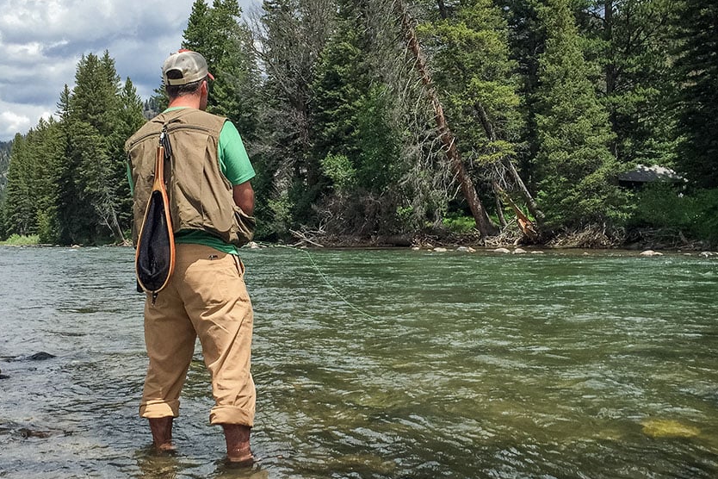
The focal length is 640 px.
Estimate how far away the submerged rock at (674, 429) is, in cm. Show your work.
Endpoints: (642, 429), (698, 429)
Physical span: about 34.2 cm
Span in the image = 698 - 642 = 56 px
Distance from the camera = focal length * physical span / span in the image = 640 * 34.2 / 56 = 390.9 cm
